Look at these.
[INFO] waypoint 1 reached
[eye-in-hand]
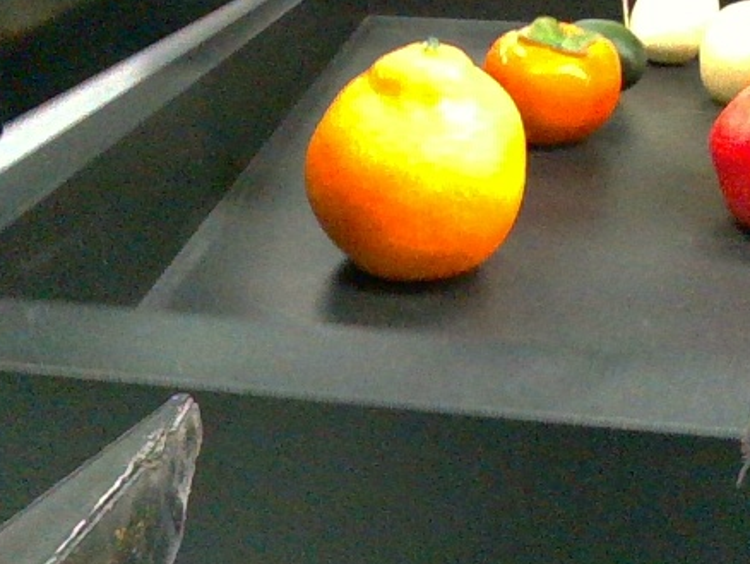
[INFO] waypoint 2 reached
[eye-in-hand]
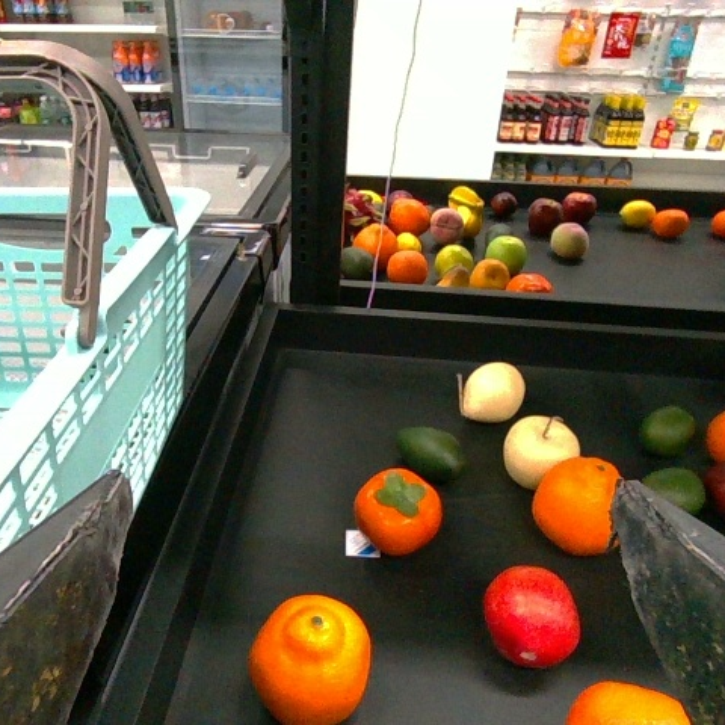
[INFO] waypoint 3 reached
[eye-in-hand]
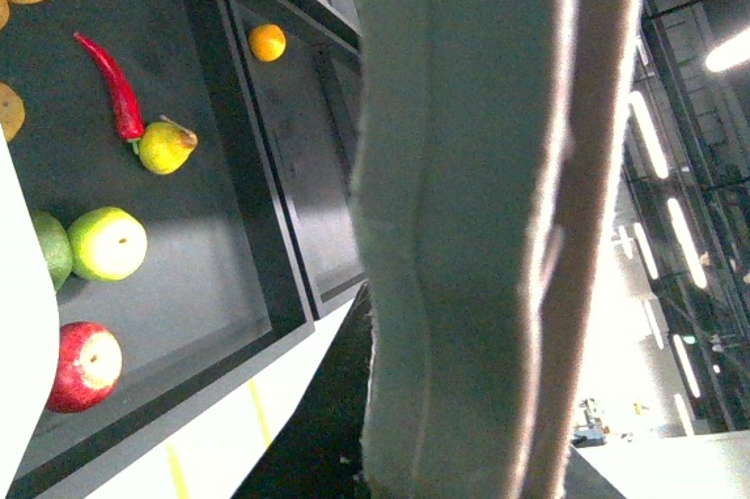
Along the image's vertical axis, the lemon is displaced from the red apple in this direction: up.
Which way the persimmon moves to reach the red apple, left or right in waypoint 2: right.
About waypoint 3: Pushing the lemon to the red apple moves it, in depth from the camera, closer
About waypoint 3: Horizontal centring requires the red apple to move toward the right.
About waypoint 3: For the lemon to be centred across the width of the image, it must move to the right.
